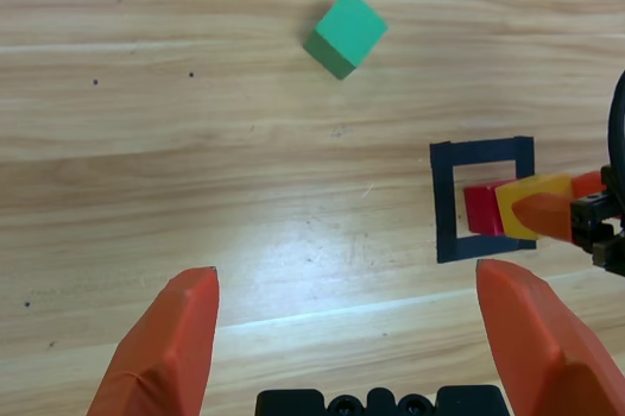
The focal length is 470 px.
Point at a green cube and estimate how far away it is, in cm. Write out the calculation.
Position in the image: (345, 32)
Endpoints: (321, 63), (370, 7)
Size in pixels = √((370 - 321)² + (63 - 7)²) = 74 px
True size ≈ 5.3 cm
Depth = focal length · true size / size in pixels = 470 · 5.3 / 74 = 33.7 cm
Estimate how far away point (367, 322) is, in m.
0.399
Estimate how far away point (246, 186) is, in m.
0.363
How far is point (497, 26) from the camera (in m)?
0.398
